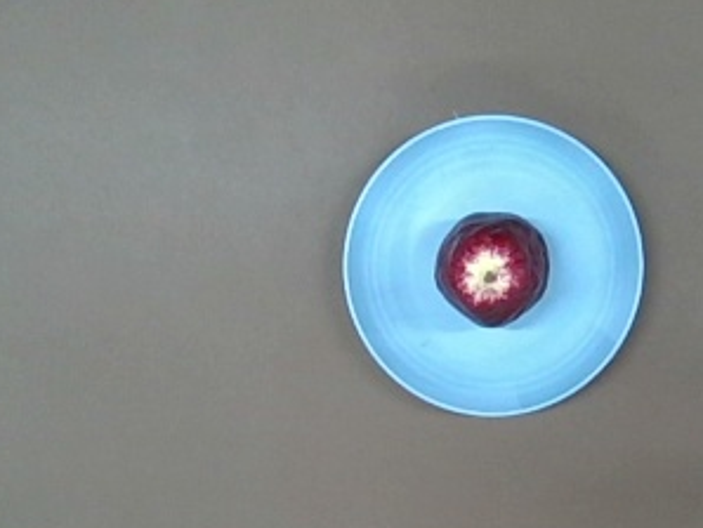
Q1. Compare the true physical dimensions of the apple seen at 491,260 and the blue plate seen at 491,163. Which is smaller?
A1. The apple.

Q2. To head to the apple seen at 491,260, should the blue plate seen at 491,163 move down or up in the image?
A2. Down.

